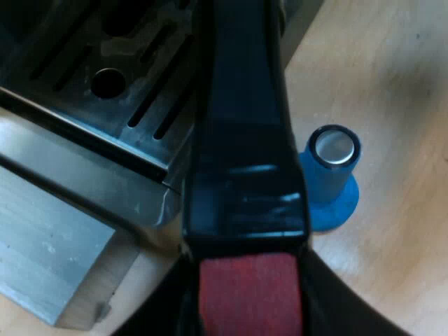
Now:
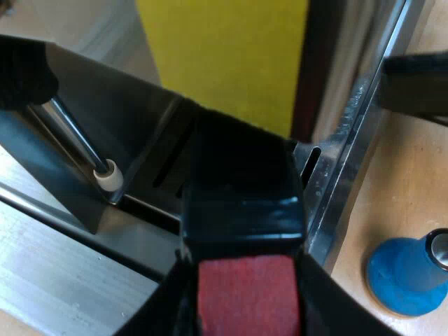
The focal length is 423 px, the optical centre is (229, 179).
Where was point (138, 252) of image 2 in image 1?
[7, 148]
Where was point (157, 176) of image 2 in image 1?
[37, 69]
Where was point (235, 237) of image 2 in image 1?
moved
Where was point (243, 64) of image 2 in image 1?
out of view
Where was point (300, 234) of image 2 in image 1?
on the gripper
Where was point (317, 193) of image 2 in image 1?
hidden
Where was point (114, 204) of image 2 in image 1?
out of view
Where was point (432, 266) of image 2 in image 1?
[317, 168]
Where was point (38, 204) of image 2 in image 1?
out of view
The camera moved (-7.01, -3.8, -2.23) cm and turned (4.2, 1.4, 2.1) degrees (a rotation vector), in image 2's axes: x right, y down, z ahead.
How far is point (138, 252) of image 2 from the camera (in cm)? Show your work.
Match in image 1: (7, 148)
Lens distortion: small
Corrected for the turn = (7, 148) rotated by (-4.2, -1.4, -2.1) degrees = (-6, 187)
Disparity in x = -6 - 138 = -144 px
Pixels from centre = -6 - 229 = -235 px
Depth = (focal length × move right - pixels from centre × move ahead) / disparity = (423 × (-7.01) - (-235) × (-2.23)) / (-144) = (-2965.23 - 524.05) / (-144) = -3489.28 / (-144) = 24.2 cm
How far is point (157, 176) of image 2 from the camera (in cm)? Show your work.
Match in image 1: (37, 69)
Lens distortion: small
Corrected for the turn = (37, 69) rotated by (-4.2, -1.4, -2.1) degrees = (24, 108)
Disparity in x = 24 - 157 = -133 px
Pixels from centre = 24 - 229 = -205 px
Depth = (focal length × move right - pixels from centre × move ahead) / disparity = (423 × (-7.01) - (-205) × (-2.23)) / (-133) = (-2965.23 - 457.15) / (-133) = -3422.38 / (-133) = 25.7 cm
